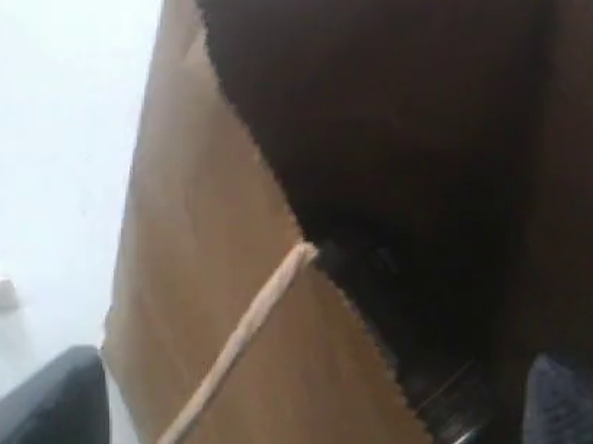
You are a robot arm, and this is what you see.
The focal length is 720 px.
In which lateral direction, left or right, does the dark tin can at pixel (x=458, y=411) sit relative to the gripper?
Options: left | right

right

